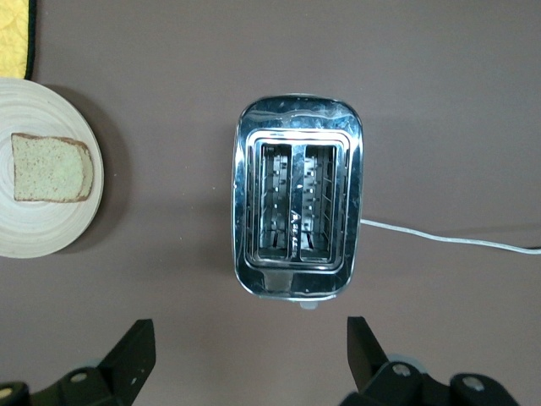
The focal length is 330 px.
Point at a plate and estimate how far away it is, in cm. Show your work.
Position in the image: (36, 228)
Opposite edges: (51, 90), (51, 252)
Span in the image = 252 - 90 = 162 px
Physical span ≈ 27.3 cm
Distance = focal length * physical span / span in the image = 330 * 27.3 / 162 = 55.6 cm
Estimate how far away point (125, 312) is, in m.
0.61
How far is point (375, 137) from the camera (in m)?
0.54
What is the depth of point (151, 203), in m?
0.58
